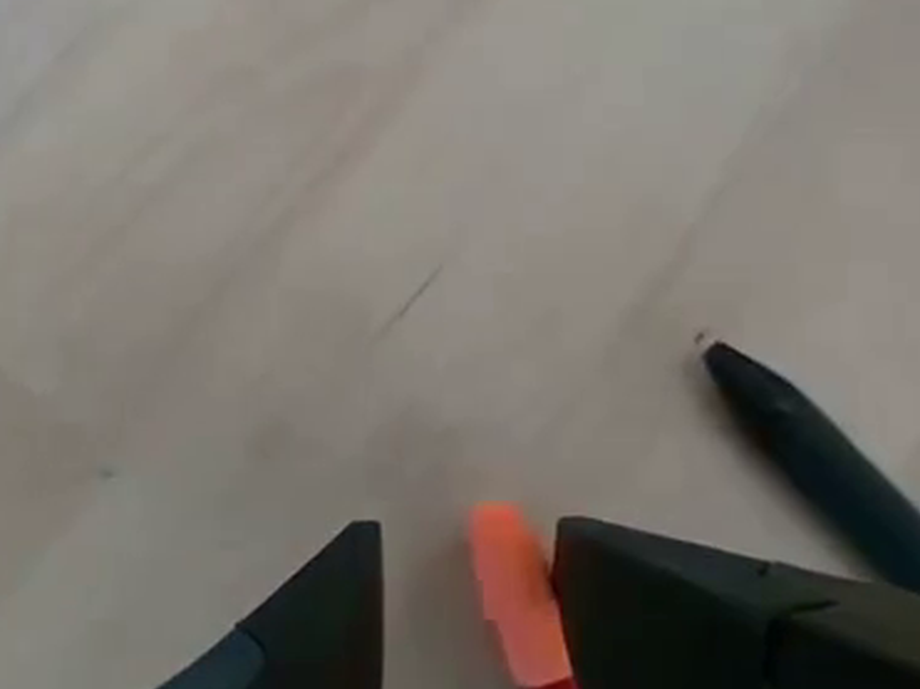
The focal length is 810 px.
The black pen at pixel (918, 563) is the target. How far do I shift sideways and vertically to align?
Right by 64 mm, then down by 3 mm.
